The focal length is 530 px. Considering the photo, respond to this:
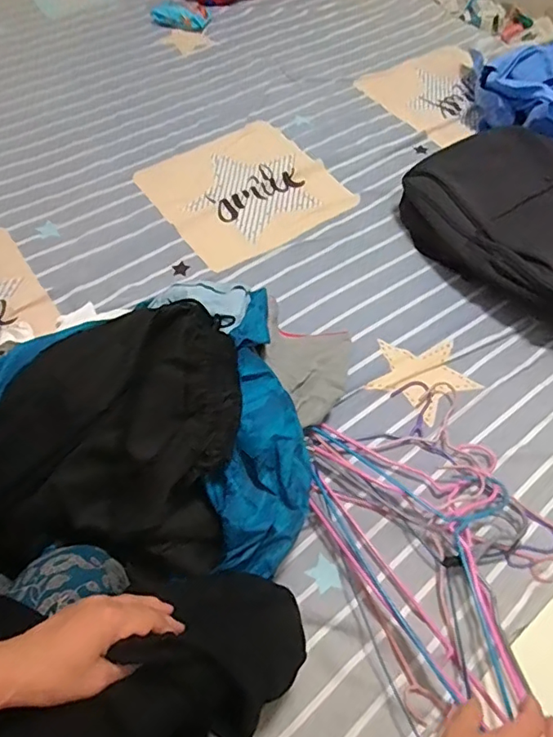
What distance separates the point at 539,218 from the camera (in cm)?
88.6

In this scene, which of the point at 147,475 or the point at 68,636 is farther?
the point at 147,475

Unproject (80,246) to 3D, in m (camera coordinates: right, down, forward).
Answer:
(-0.355, -0.222, 0.964)

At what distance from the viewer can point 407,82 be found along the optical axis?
1.268 m

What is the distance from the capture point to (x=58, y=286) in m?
0.902

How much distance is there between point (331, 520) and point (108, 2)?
1610 mm

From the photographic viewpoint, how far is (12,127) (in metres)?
1.150

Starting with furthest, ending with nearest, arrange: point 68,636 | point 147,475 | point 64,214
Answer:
point 64,214 → point 147,475 → point 68,636

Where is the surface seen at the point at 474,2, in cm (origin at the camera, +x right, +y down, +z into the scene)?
(75.2, -139.3, 201.7)

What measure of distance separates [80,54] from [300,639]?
1.411 meters

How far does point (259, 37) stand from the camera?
136.0 cm

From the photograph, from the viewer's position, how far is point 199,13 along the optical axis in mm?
1390

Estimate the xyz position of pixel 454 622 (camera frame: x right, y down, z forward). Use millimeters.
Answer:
(203, 289, 611)

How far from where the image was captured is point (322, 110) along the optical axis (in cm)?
119.9

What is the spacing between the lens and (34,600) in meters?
0.494

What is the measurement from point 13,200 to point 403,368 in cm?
78.8

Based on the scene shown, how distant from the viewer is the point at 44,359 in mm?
648

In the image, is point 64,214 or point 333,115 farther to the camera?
point 333,115

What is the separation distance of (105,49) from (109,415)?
1122 millimetres

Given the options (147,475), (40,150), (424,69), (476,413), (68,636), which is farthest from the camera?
(424,69)

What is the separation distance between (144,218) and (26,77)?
0.596 meters

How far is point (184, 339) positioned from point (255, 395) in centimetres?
11.1

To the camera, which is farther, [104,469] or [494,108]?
[494,108]
